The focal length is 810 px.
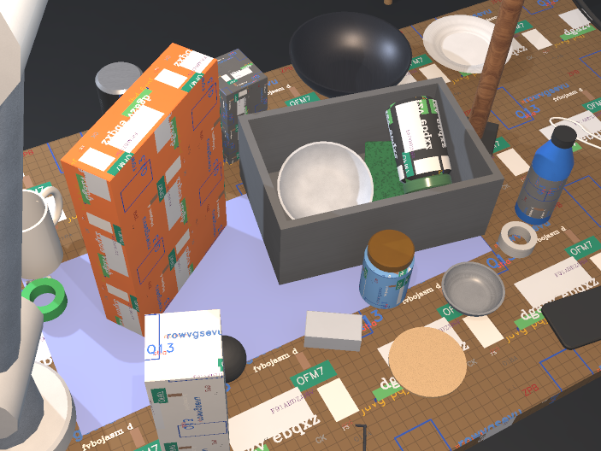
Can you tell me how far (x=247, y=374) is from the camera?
0.980m

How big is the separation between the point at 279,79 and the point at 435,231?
39.7 centimetres

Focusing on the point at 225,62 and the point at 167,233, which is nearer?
the point at 167,233

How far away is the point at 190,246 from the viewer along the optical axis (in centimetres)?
102.4

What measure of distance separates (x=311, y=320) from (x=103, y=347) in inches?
10.14

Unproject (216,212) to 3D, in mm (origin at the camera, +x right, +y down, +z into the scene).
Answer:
(-110, -17, 1063)

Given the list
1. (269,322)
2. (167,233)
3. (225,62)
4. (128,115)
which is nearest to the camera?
(128,115)

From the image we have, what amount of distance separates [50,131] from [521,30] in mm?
1354

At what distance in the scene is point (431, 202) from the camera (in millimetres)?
1019

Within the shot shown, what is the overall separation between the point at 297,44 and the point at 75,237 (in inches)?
18.75

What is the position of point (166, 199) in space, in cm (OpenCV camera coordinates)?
(-15.0, -2.9, 90.3)

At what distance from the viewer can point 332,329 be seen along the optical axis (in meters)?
0.990

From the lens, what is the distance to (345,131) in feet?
3.795

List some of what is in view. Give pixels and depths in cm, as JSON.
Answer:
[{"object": "plate", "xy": [460, 42], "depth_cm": 137.3}, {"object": "box", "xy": [187, 385], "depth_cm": 76.0}, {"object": "bowl", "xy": [323, 180], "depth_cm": 109.5}, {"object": "jar", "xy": [386, 269], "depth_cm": 97.2}]

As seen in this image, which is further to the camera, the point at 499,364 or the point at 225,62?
the point at 225,62

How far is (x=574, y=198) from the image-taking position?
1.172 metres

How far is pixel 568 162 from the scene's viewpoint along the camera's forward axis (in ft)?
3.436

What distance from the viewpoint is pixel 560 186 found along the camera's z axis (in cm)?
107.6
